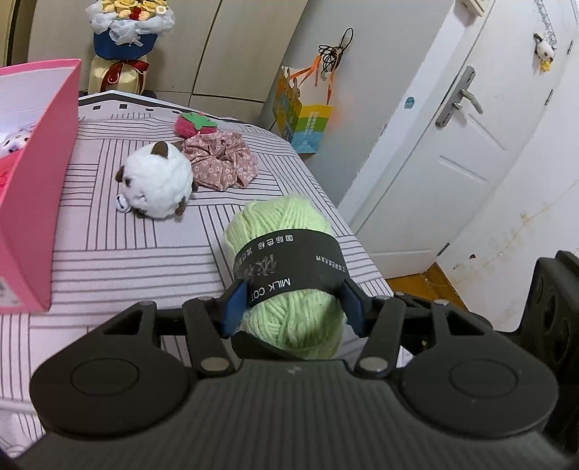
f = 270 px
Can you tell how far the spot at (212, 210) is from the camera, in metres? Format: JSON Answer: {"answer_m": 0.305}
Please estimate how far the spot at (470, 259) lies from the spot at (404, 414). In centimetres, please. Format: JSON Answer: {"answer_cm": 164.7}
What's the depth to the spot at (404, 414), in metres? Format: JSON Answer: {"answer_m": 0.042}
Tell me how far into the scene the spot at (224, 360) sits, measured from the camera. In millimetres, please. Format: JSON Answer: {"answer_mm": 61}
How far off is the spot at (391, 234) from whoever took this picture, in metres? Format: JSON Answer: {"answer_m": 1.060}
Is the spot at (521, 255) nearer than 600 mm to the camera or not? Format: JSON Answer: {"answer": false}
